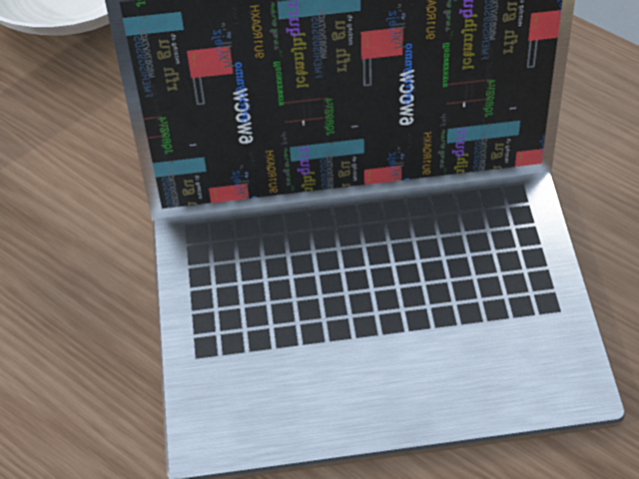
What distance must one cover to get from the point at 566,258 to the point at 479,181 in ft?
0.300

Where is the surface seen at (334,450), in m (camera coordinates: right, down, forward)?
(0.010, 0.141, 0.651)

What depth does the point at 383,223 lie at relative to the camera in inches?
29.21

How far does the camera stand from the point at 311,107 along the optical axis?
69.6 cm

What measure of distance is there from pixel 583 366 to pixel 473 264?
107 millimetres

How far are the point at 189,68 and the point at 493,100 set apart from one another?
22.2cm

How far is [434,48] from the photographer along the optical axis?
67.7 cm

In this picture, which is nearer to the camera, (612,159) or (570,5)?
(570,5)

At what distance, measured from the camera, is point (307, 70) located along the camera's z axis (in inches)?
26.61

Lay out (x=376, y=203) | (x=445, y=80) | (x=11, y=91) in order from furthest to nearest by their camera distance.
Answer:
(x=11, y=91) > (x=376, y=203) > (x=445, y=80)

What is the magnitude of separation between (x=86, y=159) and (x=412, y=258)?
0.277 metres

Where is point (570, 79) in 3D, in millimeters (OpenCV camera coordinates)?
(213, -136, 828)

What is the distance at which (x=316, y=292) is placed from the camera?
2.331ft

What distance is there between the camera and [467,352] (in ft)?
2.252

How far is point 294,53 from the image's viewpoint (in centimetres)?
66.6

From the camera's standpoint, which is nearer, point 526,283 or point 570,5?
point 570,5

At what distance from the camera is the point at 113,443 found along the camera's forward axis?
0.667m
